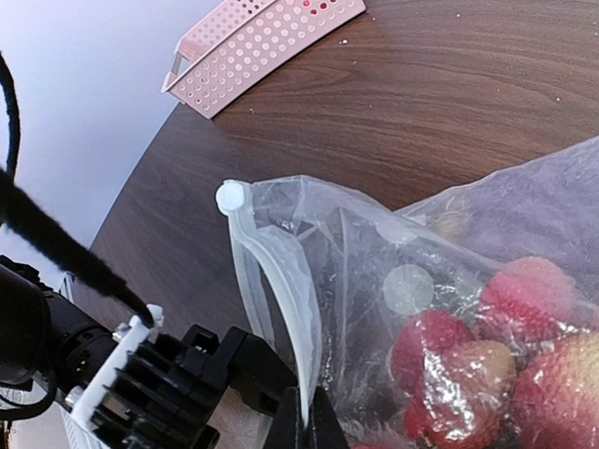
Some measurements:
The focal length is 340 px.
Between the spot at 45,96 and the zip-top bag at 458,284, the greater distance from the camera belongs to the spot at 45,96.
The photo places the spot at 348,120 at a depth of 29 cm.
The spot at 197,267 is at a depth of 32 cm.
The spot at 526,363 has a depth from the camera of 11 cm.
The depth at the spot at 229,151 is 38 cm.
